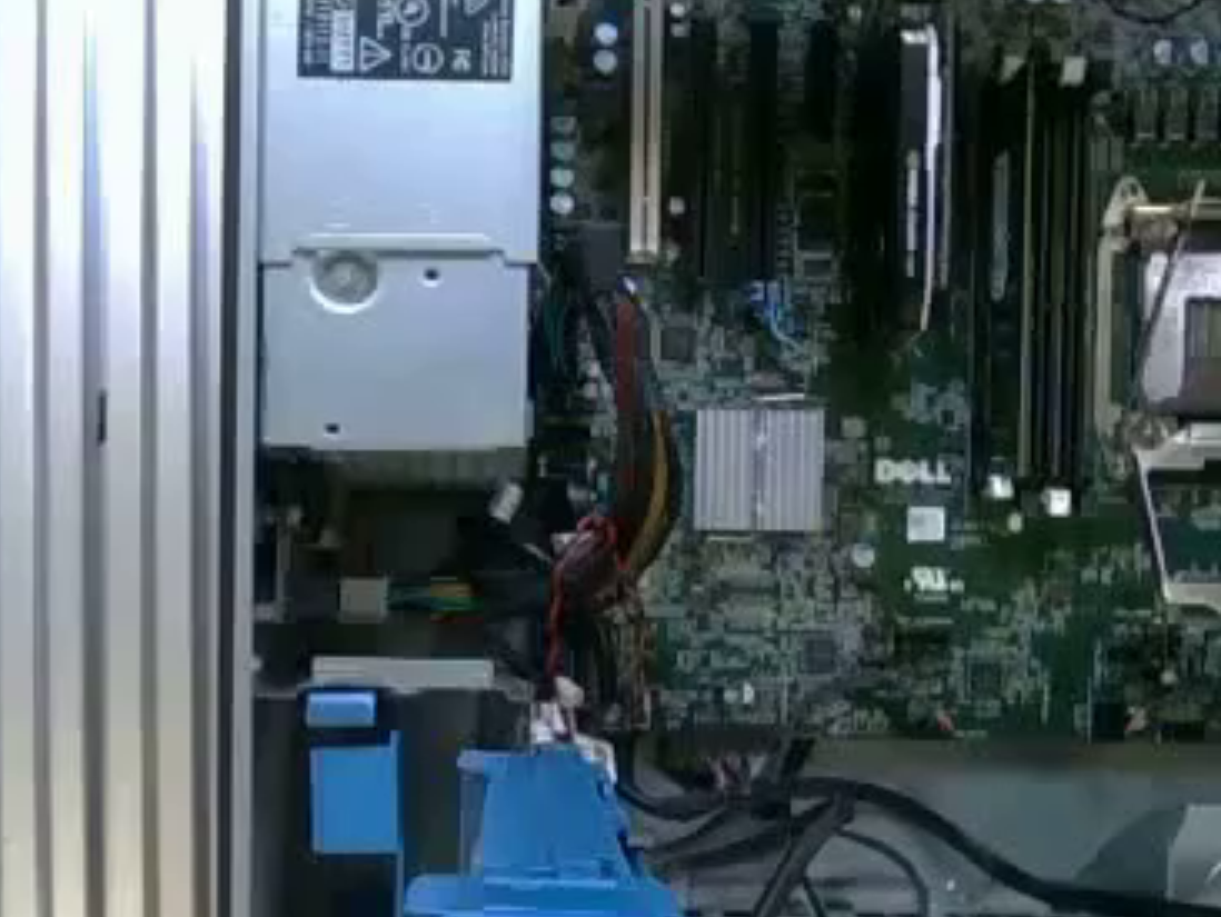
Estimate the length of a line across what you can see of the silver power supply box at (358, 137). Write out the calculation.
True span ≈ 6.5 cm
Edges: (258, 135), (539, 142)
Span in the image = √((539 − 258)² + (142 − 135)²) = 281 px
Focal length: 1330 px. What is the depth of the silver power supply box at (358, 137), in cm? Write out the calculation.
Depth = focal length × true span / span in the image = 1330 × 6.5 / 281 = 30.8 cm
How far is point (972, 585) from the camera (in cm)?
45.5
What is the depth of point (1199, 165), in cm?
44.6
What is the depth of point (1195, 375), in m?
0.448
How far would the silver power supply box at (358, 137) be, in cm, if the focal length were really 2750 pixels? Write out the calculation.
Depth = focal length × true span / span in the image = 2750 × 6.5 / 281 = 63.6 cm
